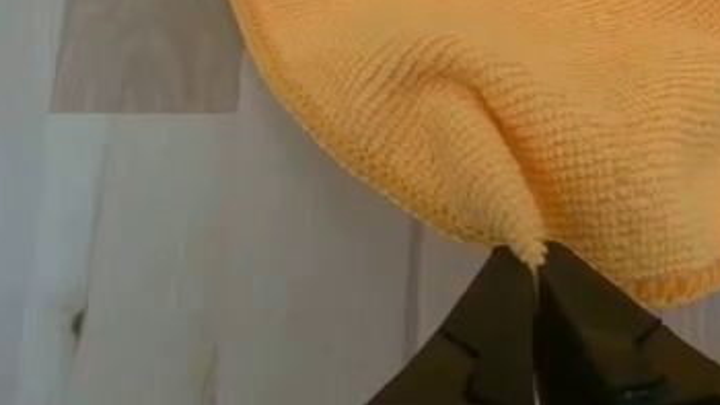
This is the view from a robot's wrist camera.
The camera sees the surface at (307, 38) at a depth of 5.9 inches.
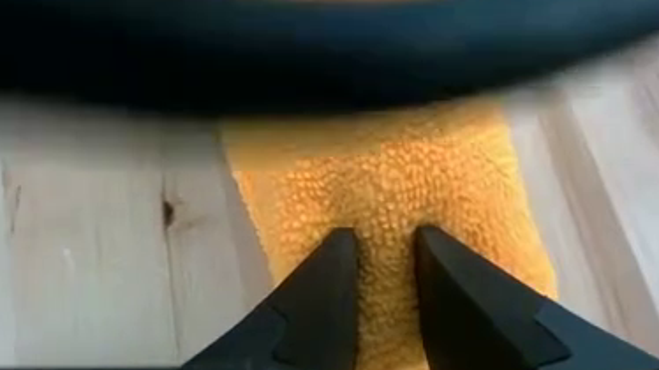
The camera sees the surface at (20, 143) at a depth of 4.9 inches.
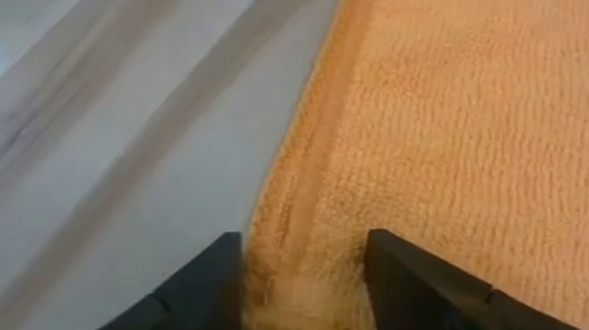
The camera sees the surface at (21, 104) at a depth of 4.7 inches.
